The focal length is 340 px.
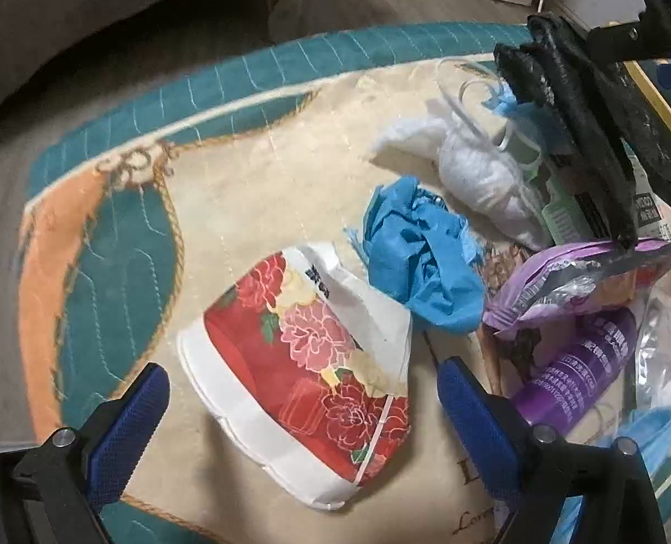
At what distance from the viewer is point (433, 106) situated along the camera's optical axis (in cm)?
17.7

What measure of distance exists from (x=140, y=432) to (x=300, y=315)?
0.214ft

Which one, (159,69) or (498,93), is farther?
(159,69)

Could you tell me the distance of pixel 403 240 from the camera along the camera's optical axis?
12.2 cm

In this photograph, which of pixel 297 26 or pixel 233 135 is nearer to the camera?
pixel 233 135

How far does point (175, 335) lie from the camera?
14.0cm

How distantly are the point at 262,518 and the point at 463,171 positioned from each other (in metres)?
0.178

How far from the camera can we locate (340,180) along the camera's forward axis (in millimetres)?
168

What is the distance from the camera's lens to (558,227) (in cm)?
13.2

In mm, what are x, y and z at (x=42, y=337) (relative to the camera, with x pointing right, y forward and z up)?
(-156, 131, -36)

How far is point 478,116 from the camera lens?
0.598ft

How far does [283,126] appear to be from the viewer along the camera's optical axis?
174mm

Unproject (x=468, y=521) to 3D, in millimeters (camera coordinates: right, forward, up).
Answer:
(63, 115, -112)

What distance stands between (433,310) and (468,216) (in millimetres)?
75

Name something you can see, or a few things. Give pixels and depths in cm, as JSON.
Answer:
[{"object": "scrunched blue glove", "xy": [421, 259], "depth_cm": 12.0}, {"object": "quilted teal-and-orange patterned mat", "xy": [105, 248], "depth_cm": 15.0}, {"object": "crumpled red floral paper wrapper", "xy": [304, 375], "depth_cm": 11.1}, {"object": "purple bottle", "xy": [576, 370], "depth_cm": 11.1}, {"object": "white tissue wad", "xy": [481, 171], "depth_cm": 14.3}, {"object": "purple foil snack packet", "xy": [581, 281], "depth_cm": 10.6}]

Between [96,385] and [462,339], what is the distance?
0.571ft

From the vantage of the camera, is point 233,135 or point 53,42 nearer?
point 233,135

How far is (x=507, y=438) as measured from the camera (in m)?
0.069
